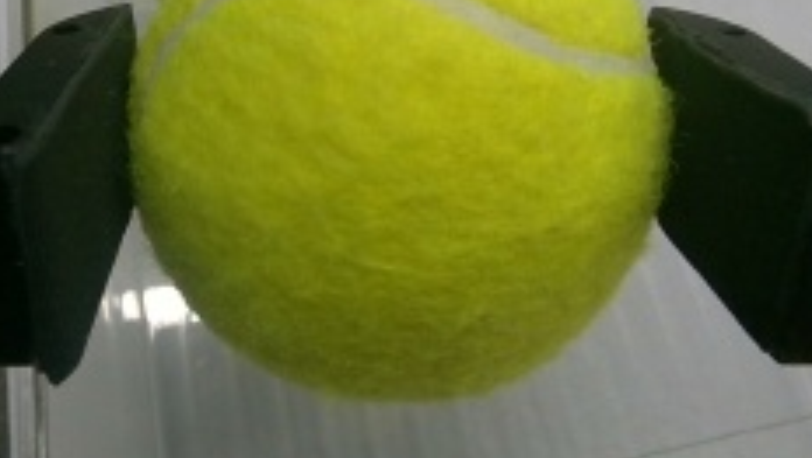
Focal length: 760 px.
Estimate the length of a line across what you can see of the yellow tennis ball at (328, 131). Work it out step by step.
Actual size ≈ 6.6 cm
Opposite edges: (131, 131), (666, 131)
Apparent size = 666 - 131 = 535 px
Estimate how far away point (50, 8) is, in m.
0.206
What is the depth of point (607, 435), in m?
0.169
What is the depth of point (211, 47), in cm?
8.7
